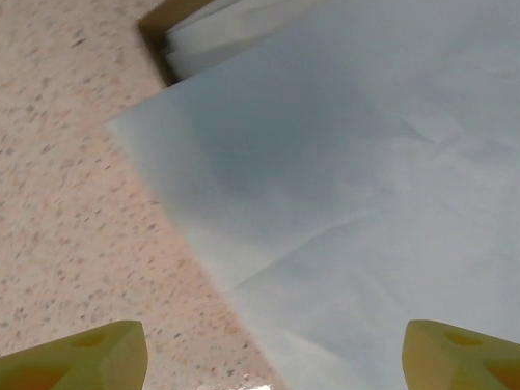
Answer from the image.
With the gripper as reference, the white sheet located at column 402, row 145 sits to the right.
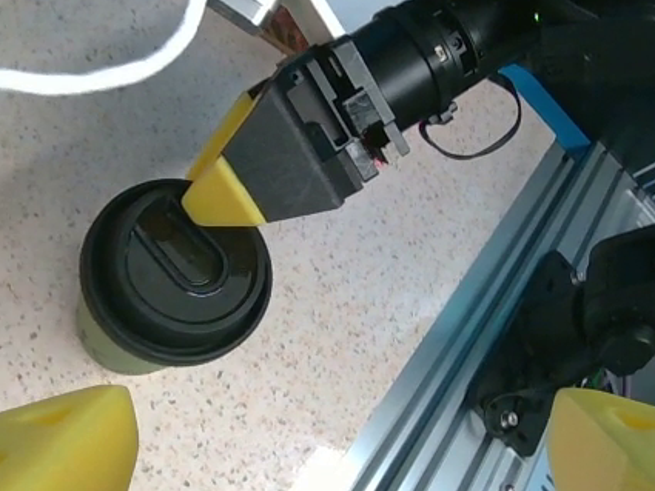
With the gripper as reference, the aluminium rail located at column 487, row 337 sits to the right.
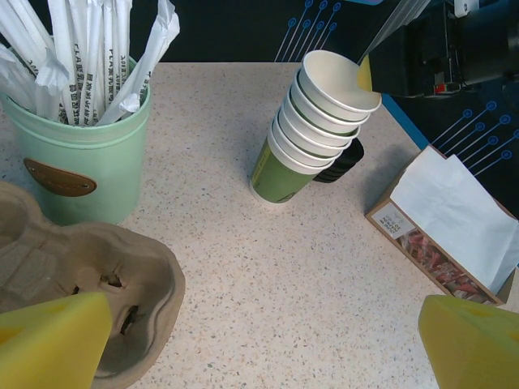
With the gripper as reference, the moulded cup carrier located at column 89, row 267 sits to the left.
